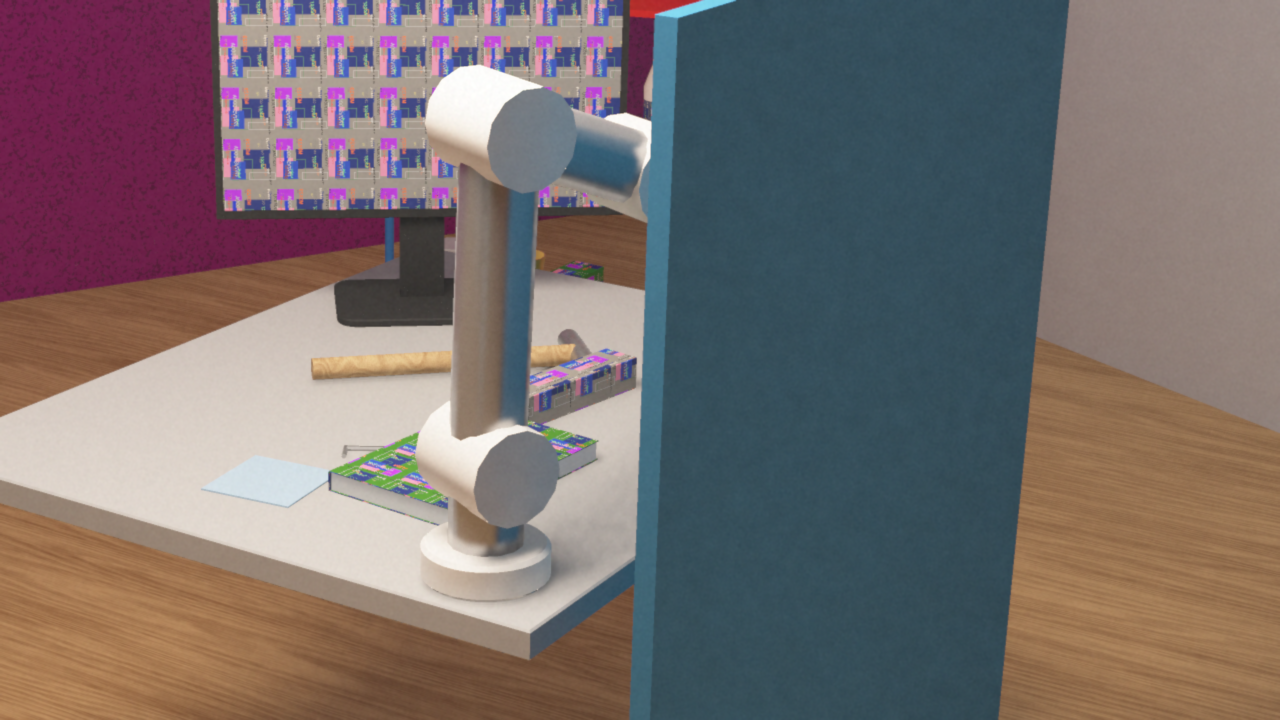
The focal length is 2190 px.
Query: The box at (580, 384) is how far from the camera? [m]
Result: 2.43 meters
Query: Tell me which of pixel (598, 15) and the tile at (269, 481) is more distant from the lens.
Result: Pixel (598, 15)
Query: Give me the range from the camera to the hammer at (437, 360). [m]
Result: 2.53 meters
